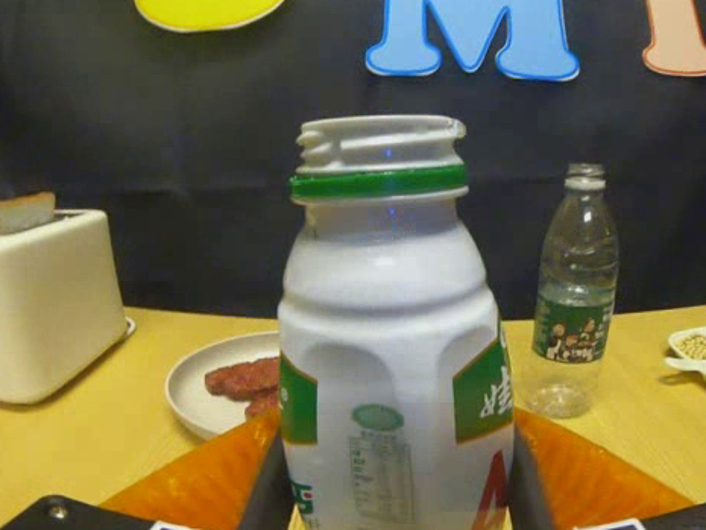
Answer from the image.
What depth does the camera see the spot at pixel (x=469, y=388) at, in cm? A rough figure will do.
The spot at pixel (x=469, y=388) has a depth from the camera of 10 centimeters.

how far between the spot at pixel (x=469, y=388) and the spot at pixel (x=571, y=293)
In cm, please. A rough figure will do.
Straight-line distance, the spot at pixel (x=469, y=388) to the spot at pixel (x=571, y=293): 26 centimeters.

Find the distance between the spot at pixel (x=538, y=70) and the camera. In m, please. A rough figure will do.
The spot at pixel (x=538, y=70) lies at roughly 0.64 meters from the camera.

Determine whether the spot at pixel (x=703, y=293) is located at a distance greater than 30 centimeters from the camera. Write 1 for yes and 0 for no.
1

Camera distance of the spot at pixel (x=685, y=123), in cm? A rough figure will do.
From the viewpoint of this photo, the spot at pixel (x=685, y=123) is 65 centimeters away.

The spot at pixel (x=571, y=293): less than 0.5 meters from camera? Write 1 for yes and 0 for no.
1

